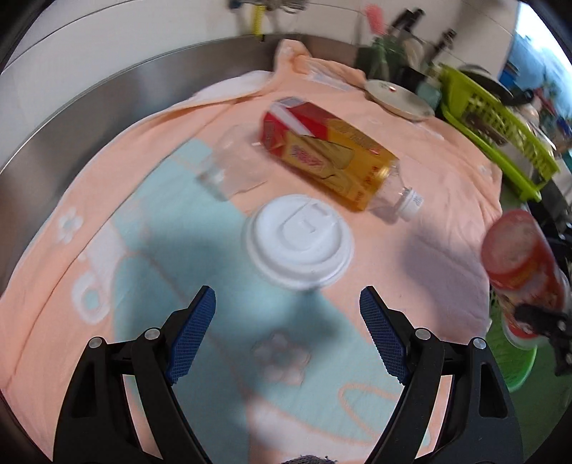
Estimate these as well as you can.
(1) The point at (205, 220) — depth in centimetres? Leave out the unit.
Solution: 19
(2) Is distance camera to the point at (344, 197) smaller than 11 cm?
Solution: no
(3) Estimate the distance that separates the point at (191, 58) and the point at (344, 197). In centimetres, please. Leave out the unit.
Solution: 31
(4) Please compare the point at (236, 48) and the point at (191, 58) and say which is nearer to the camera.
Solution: point at (191, 58)
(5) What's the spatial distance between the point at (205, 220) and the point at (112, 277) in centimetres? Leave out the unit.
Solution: 10
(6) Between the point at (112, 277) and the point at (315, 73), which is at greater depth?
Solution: point at (315, 73)
